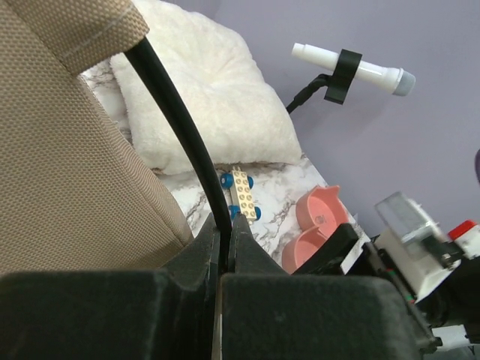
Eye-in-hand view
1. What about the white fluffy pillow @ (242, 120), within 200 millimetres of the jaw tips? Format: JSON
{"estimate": false}
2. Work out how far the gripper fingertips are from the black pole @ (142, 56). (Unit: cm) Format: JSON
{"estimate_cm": 9.2}
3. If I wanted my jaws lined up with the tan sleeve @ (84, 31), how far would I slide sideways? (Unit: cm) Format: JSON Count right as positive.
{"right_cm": -3.3}
